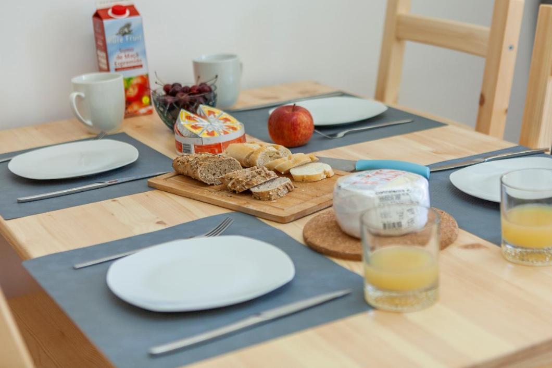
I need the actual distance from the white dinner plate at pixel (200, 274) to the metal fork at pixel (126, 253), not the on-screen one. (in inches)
4.9
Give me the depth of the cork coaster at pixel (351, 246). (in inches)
49.3
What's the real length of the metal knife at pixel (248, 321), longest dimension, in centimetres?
21.0
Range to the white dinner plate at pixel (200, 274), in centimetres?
118.9
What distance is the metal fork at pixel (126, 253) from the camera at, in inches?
50.0
